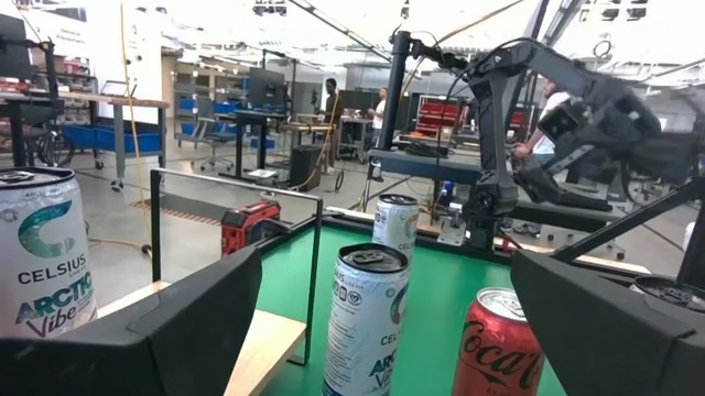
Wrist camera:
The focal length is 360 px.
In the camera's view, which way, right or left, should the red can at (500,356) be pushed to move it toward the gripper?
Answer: Left
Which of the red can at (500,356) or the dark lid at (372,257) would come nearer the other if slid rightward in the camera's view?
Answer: The dark lid
